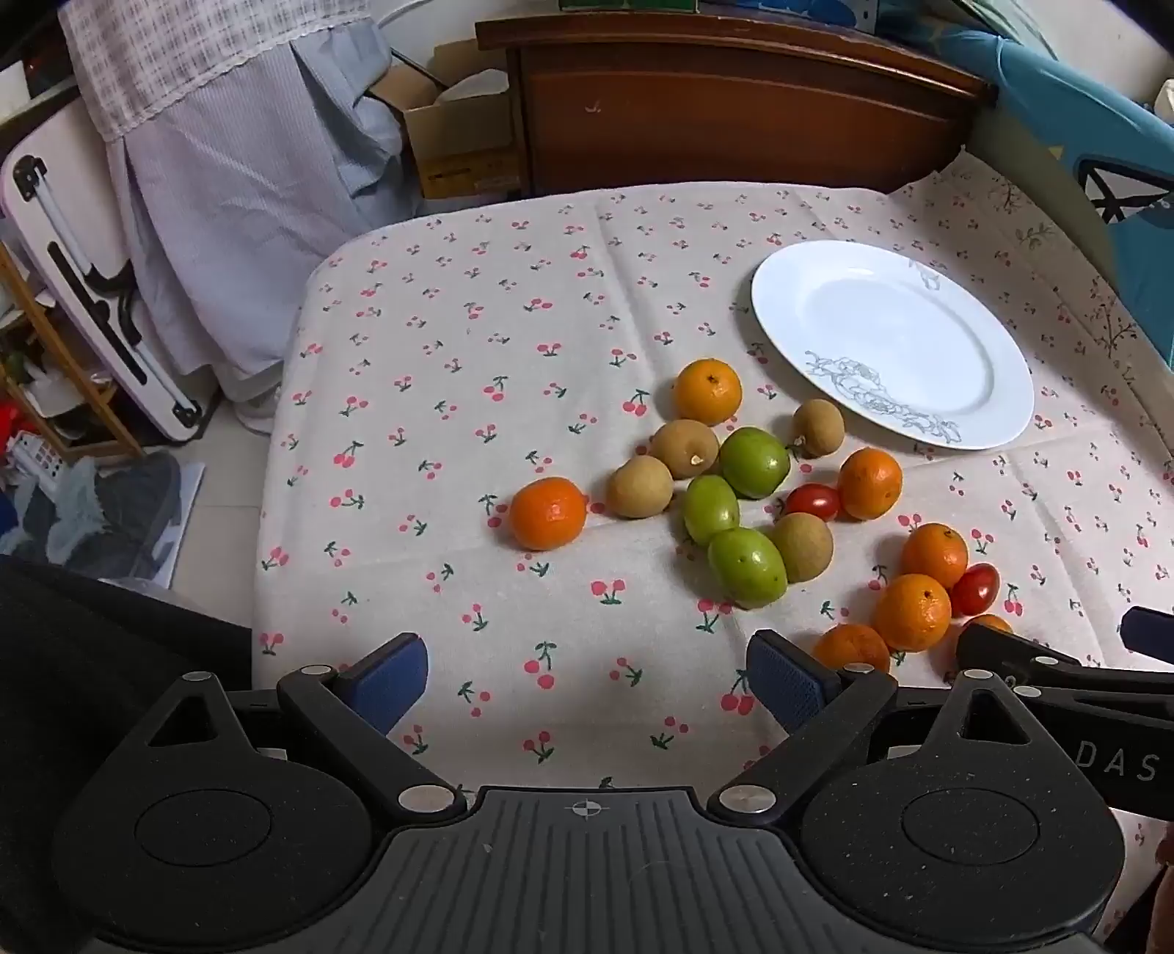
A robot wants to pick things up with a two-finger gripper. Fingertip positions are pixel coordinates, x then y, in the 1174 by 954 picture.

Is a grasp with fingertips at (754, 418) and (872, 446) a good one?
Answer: Yes

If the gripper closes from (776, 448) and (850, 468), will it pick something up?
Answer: No

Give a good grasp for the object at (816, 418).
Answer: [[772, 434], [856, 441]]

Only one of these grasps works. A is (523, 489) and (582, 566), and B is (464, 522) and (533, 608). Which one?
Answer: A

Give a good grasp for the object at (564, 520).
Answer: [[522, 477], [580, 583]]

